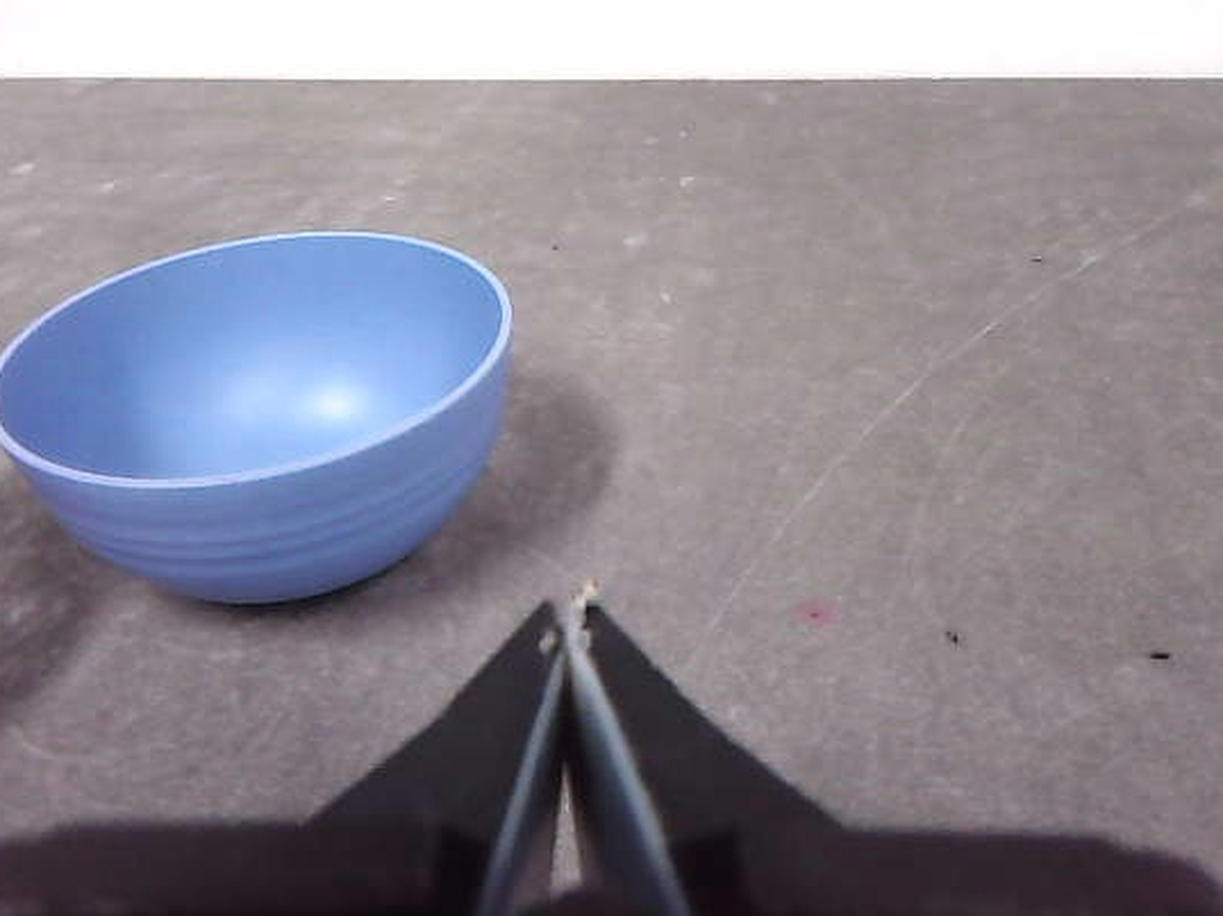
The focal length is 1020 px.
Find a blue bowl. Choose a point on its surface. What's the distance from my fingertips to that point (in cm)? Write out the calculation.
Where the fingertips would meet: at (567, 626), depth ≈ 13.4 cm
Blue bowl: at (258, 407), depth ≈ 36.5 cm
Forward = object depth − fingertip depth = 36.5 − 13.4 = 23.1 cm
Right of the fingertips ≈ -11.0 cm
Down from the fingertips ≈ -3.3 cm
Distance = √(forward² + right² + down²) = √(23.1² + (-11.0)² + (-3.3)²) = 25.8 cm
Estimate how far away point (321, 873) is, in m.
0.054
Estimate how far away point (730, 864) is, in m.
0.059
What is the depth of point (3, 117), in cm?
75.5
